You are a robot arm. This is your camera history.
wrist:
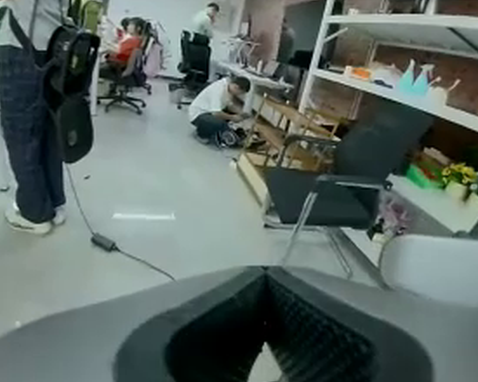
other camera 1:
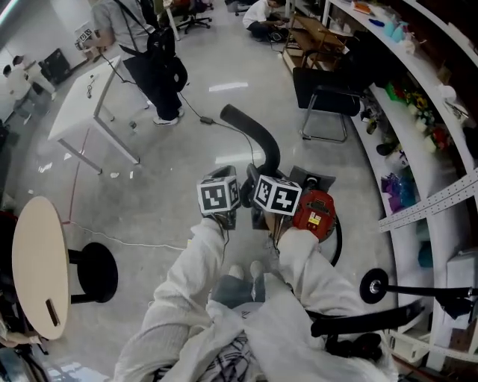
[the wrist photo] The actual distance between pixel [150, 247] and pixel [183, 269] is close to 23 centimeters.
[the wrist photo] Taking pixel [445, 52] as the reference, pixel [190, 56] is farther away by 226 centimeters.
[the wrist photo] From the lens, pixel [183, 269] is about 131 centimeters away.
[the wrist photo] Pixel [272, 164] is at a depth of 238 centimeters.
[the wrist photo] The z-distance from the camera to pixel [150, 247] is 139 centimeters.
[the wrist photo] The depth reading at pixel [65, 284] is 106 centimeters.
